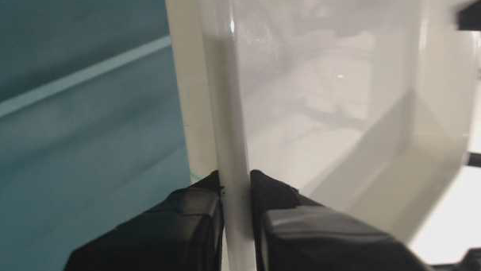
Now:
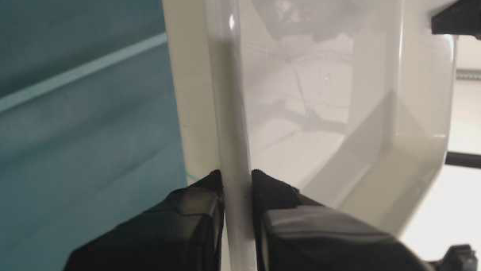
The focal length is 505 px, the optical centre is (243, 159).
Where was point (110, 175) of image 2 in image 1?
[129, 172]
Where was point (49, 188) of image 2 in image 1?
[68, 186]
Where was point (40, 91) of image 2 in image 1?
[61, 87]
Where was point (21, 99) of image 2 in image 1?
[41, 95]
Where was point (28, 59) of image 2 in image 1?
[49, 54]
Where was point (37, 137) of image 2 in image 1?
[57, 133]
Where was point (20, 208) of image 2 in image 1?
[39, 205]
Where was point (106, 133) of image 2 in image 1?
[125, 130]
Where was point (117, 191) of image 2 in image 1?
[135, 189]
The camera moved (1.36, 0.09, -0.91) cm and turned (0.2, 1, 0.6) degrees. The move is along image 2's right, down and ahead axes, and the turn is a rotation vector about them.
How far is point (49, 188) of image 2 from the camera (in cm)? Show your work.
In image 1: (68, 186)
Lens distortion: small
Without the rotation = (68, 186) rotated by (-0.2, -1, -0.6) degrees = (58, 190)
Disparity in x = 58 - 49 = 9 px, too small to triangulate
Depth by eye: about 56.5 cm
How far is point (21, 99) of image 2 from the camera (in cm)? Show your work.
In image 1: (41, 95)
Lens distortion: small
Without the rotation = (41, 95) rotated by (-0.2, -1, -0.6) degrees = (30, 99)
Disparity in x = 30 - 21 = 9 px, too small to triangulate
Depth by eye: about 51.7 cm
